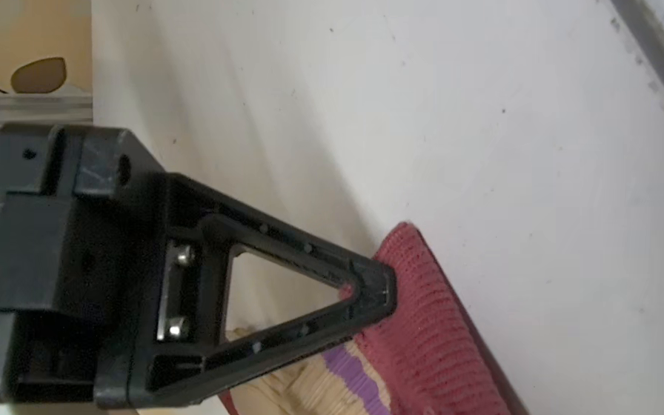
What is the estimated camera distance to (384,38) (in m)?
0.179

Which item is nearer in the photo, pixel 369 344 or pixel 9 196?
pixel 9 196

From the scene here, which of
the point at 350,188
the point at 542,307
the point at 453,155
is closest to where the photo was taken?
the point at 542,307

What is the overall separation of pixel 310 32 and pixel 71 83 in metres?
0.742

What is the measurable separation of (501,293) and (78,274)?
113mm

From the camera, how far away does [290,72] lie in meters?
0.246

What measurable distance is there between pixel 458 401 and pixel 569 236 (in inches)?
2.19

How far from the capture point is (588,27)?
4.31 inches

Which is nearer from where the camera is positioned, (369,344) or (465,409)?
(465,409)

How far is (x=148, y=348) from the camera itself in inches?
5.88

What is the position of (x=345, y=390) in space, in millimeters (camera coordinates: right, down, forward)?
(7, 74, 214)

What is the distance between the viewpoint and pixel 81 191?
0.140 metres

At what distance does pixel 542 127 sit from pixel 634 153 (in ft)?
0.087

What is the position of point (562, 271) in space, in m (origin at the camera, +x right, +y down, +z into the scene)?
(0.062, 0.016, 0.122)

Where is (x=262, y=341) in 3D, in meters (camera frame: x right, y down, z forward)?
(-0.020, 0.039, 0.158)

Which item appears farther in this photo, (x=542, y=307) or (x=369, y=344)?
(x=369, y=344)

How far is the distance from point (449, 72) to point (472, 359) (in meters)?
0.083

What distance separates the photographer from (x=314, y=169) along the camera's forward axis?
0.239m

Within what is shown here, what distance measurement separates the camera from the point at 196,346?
15.3 centimetres

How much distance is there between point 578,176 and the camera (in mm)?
115

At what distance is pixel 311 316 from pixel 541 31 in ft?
0.340

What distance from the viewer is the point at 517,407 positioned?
0.471 feet

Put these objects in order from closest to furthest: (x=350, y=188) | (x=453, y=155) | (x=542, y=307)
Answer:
(x=542, y=307)
(x=453, y=155)
(x=350, y=188)
